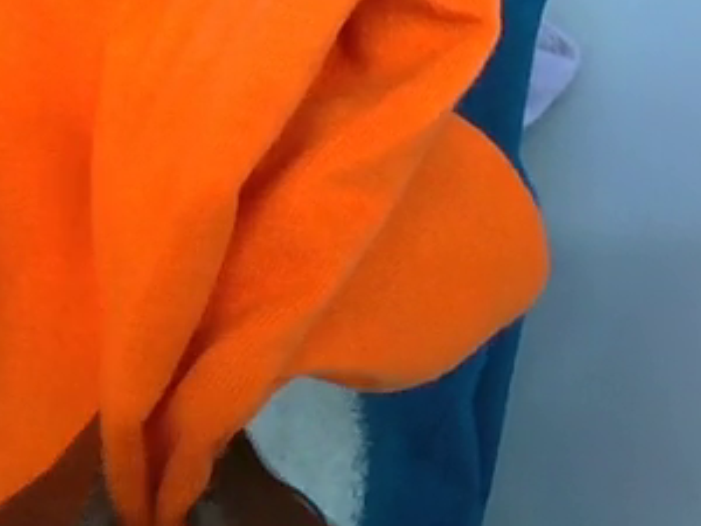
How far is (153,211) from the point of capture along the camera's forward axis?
11.5 cm

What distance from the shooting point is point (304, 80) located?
113mm

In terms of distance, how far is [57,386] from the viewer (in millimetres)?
138

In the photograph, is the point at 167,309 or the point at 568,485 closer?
the point at 167,309

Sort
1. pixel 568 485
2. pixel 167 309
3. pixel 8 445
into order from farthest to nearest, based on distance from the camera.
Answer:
pixel 568 485, pixel 8 445, pixel 167 309

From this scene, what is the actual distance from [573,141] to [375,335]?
0.143 metres

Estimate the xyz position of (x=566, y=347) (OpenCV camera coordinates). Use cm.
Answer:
(5.2, 2.1, 23.7)

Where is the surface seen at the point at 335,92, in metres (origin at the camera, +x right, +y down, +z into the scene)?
(-0.002, -0.022, 0.122)

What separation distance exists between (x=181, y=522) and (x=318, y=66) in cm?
5.6

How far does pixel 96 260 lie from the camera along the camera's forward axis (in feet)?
0.427

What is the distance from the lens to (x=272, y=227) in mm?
114

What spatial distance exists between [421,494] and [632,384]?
0.058 m

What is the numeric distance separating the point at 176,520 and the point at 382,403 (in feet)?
0.295

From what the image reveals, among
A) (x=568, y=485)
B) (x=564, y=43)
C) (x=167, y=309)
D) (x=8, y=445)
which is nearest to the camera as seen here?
(x=167, y=309)

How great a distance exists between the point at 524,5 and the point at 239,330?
0.382 feet

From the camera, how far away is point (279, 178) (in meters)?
0.115

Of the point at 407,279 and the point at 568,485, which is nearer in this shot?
the point at 407,279

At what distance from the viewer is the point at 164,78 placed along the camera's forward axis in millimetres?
135

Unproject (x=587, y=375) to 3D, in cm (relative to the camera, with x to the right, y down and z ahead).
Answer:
(5.5, 2.7, 22.9)

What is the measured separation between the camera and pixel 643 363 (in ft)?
0.704

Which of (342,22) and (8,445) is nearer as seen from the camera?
(342,22)

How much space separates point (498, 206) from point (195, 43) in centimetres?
5.4

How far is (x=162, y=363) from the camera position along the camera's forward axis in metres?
0.105
